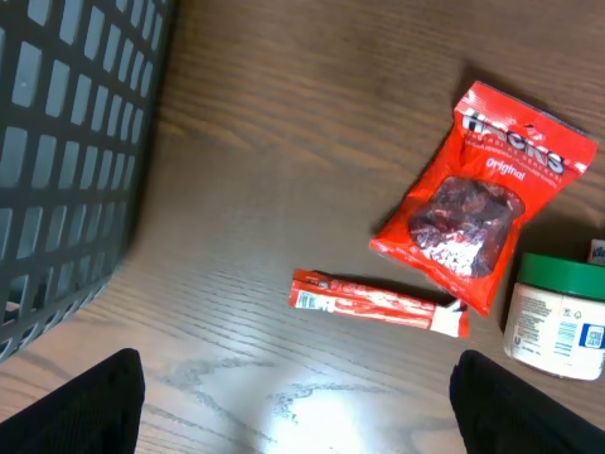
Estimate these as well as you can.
What direction, left or right, puts the gripper in line with the red bag at pixel [513, 155]?
right
Approach-axis distance from fingertips to the red bag at pixel [513, 155], please. [inches]
9.2 inches
